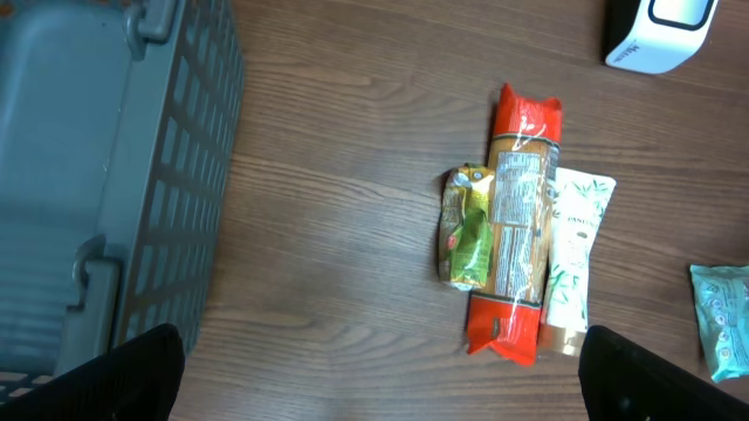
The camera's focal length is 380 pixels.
Hey, is the orange-red packet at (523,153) within 90cm of your fingertips right now? -> yes
